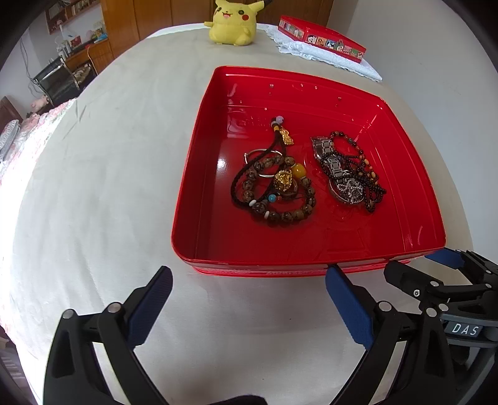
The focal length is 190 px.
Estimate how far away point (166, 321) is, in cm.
13.6
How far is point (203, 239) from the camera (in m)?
0.167
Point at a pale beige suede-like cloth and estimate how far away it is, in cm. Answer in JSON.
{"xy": [94, 231], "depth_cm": 15.9}
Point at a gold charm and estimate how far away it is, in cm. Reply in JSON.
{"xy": [282, 179], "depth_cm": 18.1}
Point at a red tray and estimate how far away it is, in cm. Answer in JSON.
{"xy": [217, 236], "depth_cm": 17.1}
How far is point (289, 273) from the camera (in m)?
0.140
